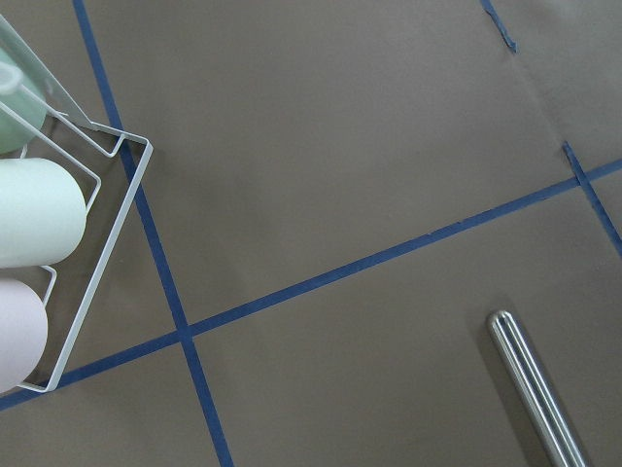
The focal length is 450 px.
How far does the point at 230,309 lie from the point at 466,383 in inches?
8.34

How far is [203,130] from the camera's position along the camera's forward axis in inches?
16.75

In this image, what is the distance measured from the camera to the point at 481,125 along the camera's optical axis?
446 mm

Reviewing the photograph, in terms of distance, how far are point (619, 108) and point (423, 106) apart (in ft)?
0.676

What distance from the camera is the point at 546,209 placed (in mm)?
429

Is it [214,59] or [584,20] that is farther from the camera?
[584,20]

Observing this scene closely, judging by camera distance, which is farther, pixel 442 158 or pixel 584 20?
pixel 584 20

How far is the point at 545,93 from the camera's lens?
45.9 centimetres

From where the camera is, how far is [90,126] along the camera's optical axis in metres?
0.411

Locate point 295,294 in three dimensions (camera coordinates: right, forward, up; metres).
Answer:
(-0.014, 0.396, -0.051)

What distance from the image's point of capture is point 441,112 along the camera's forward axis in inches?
17.56

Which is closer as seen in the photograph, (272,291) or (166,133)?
(272,291)

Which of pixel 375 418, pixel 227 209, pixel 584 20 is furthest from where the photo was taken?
pixel 584 20

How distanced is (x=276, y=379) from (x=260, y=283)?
82mm

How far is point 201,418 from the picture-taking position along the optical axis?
14.45 inches

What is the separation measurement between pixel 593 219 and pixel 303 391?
0.316 metres

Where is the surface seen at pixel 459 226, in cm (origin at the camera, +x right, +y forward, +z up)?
(13.7, 42.0, 0.9)

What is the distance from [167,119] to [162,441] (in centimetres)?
28.2

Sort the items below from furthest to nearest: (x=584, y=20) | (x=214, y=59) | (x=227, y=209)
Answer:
1. (x=584, y=20)
2. (x=214, y=59)
3. (x=227, y=209)

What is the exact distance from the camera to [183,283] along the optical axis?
39.1cm

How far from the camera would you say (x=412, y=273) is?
406mm

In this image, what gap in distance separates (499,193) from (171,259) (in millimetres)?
309

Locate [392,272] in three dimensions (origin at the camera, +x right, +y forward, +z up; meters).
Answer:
(0.072, 0.405, -0.033)
